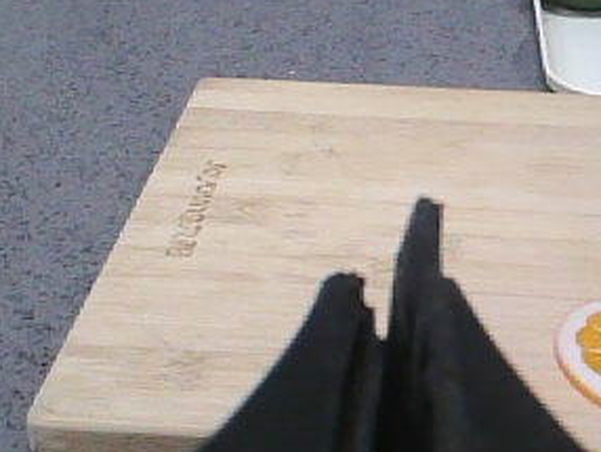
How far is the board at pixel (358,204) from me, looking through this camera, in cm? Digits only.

42.6

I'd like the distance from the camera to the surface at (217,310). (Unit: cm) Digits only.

37.3

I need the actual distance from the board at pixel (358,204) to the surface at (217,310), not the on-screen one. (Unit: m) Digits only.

0.084

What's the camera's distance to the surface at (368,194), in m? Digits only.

0.432

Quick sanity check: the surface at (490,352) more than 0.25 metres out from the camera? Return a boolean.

false

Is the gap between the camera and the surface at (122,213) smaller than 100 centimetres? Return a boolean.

true

